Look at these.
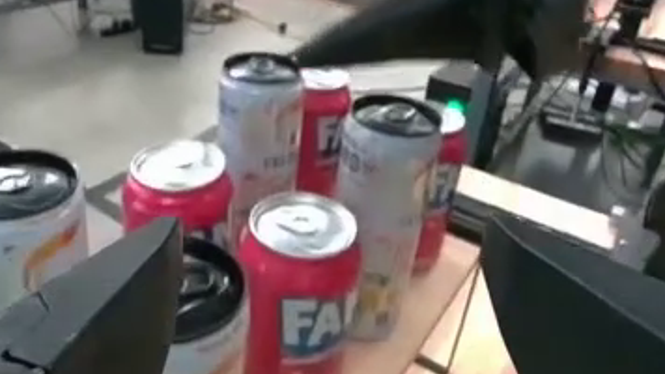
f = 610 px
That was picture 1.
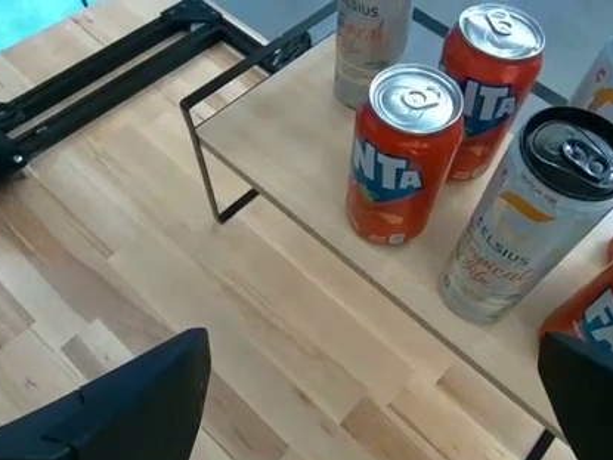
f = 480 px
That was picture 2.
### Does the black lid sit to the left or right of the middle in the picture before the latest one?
left

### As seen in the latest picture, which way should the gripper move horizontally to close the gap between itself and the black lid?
right

